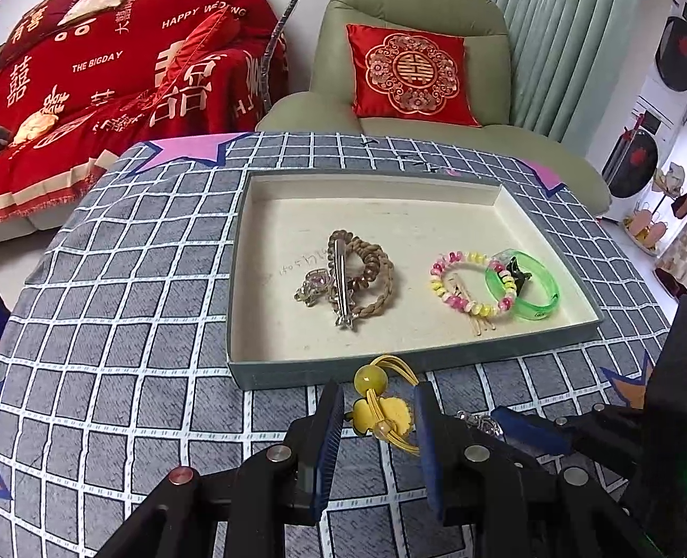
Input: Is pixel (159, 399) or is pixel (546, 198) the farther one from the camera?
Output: pixel (546, 198)
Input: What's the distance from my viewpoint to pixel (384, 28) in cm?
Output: 86.4 cm
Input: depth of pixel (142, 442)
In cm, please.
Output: 15.3 cm
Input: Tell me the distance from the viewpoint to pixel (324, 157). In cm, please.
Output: 40.3 cm
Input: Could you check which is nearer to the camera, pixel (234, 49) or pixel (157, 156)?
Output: pixel (157, 156)
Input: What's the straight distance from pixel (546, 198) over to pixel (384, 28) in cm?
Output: 86.8 cm
